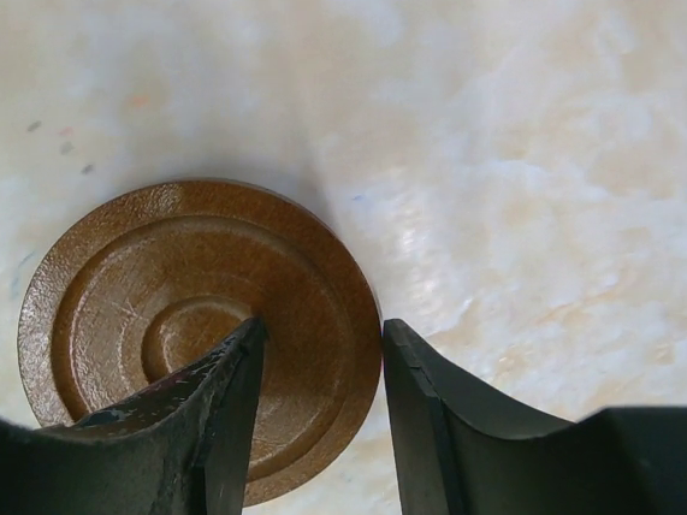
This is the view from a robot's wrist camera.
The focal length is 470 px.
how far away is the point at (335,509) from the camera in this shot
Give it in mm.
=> ~174 millimetres
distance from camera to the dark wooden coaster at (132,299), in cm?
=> ~13.9 centimetres
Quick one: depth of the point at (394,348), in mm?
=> ~121 millimetres
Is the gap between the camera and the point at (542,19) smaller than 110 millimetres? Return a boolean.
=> false
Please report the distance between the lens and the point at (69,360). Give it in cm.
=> ~13.9 centimetres
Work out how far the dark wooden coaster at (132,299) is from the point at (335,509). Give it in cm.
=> ~10.7 centimetres
